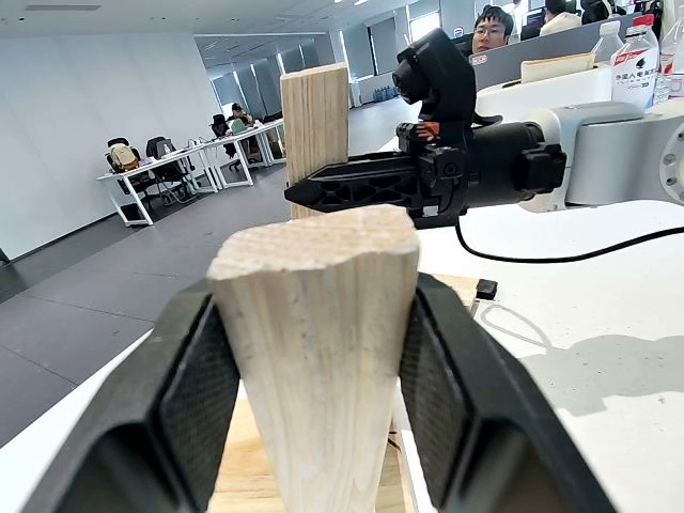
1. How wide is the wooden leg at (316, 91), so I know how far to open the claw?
3.5 cm
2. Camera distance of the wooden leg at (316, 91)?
17.3 cm
